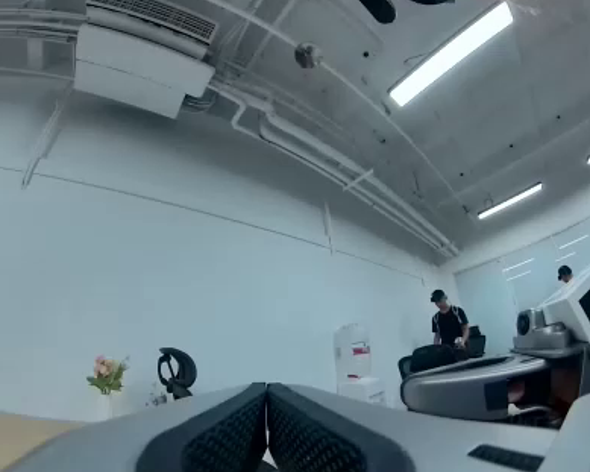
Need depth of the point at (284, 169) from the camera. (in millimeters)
2641 mm
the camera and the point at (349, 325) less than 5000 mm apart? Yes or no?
yes
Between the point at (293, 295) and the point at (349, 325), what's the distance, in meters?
0.564 m
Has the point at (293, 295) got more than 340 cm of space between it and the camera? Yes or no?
no
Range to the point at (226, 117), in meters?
2.231 m
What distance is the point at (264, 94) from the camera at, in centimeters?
181.4 cm
